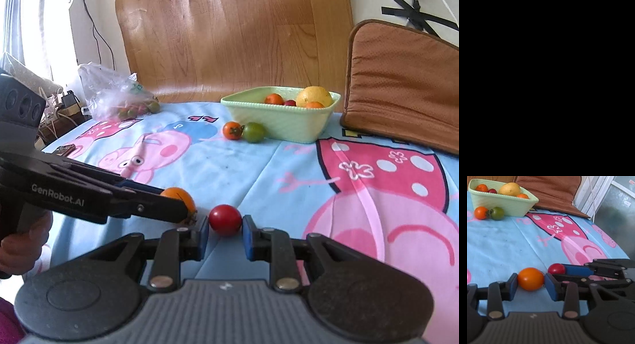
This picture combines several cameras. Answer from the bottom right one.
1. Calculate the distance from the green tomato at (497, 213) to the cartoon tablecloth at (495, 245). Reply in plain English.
Around 0.083 m.
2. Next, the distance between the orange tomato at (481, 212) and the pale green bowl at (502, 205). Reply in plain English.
My estimate is 0.053 m.
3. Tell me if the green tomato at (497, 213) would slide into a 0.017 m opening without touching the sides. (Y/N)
N
